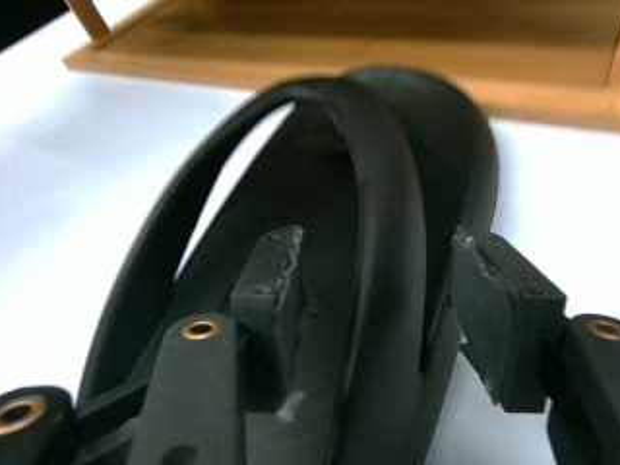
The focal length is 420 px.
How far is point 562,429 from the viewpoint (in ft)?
0.208

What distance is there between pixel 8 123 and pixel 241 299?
39.6 centimetres

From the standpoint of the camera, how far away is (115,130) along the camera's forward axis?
1.024ft

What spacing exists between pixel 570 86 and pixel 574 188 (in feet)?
0.223

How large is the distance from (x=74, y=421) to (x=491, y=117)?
21.3cm

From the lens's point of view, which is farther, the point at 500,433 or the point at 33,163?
the point at 33,163

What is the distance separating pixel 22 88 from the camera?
0.417 m

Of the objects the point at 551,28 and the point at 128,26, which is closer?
the point at 551,28

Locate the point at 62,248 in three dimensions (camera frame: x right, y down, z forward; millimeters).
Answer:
(-134, 9, 240)

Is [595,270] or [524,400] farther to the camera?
[595,270]

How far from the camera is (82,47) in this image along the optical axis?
42.2 cm

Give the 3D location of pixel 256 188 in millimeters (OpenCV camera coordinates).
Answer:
(-25, -21, 206)

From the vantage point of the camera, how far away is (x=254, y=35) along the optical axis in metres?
0.343

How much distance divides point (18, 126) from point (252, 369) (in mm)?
381

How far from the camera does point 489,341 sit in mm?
77

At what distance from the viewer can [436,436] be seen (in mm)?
127

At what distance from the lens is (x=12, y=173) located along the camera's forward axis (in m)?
0.312

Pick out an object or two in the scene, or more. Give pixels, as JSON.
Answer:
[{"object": "strap", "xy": [380, 194]}]
